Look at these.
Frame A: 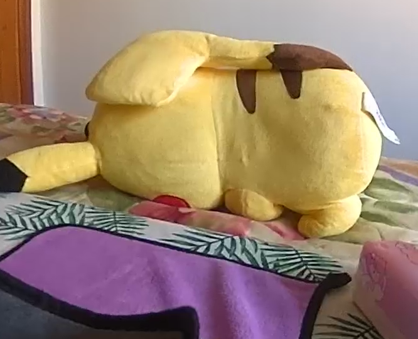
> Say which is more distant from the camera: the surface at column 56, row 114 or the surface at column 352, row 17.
That's the surface at column 352, row 17.
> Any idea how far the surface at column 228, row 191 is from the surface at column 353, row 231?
approx 0.159 m
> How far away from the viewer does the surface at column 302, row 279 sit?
Its depth is about 0.386 m.
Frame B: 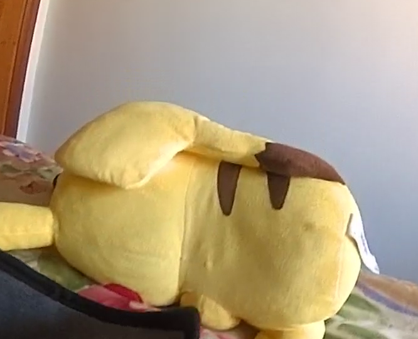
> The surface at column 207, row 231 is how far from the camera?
About 0.502 m from the camera.
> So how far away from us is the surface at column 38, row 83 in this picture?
The camera is 1.843 m from the surface at column 38, row 83.
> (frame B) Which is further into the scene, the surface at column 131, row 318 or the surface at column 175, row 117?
The surface at column 175, row 117 is farther.
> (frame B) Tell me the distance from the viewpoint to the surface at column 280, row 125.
It's roughly 1.507 m from the lens.
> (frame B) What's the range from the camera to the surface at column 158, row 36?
Its depth is about 1.622 m.
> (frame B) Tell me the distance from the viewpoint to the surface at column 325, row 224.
The surface at column 325, row 224 sits about 0.470 m away.
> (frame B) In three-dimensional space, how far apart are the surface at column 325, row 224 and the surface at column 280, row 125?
Somewhere around 1.063 m.
